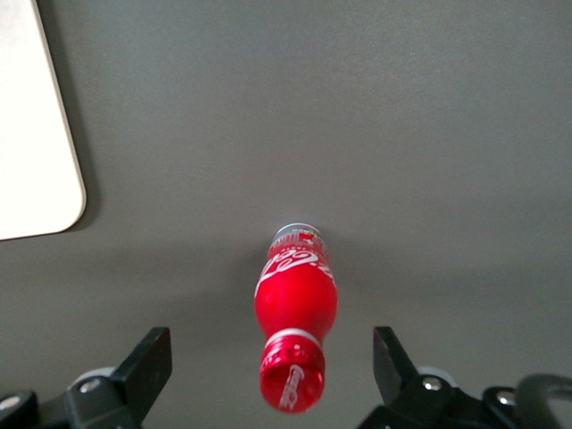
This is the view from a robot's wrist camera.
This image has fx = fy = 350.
How far is the spot at pixel (48, 305) located from the upright coke bottle at (297, 314) (centimeters)?
28.7 centimeters
Depth estimate for the upright coke bottle at (297, 314), please. (in centimeters)
16.4 centimeters
What distance is there between the spot at pixel (57, 109) and the spot at pixel (408, 305) (centimeters)?
35.1 centimeters
how far apart the spot at pixel (30, 173) and the spot at pixel (531, 231)
(in centimeters)
44.2 centimeters
distance from camera to the spot at pixel (246, 175) (centimeters)?
29.9 centimeters
Estimate the distance that separates the spot at pixel (29, 146) and the spot at pixel (246, 175). (in centimeters)
18.5 centimeters
How far does the spot at pixel (30, 173) lie from the point of view of this shot (centimeters)?
29.5 centimeters
Does the gap between the lens and the spot at pixel (531, 231) exceed 10 centimeters? Yes or no?
Yes
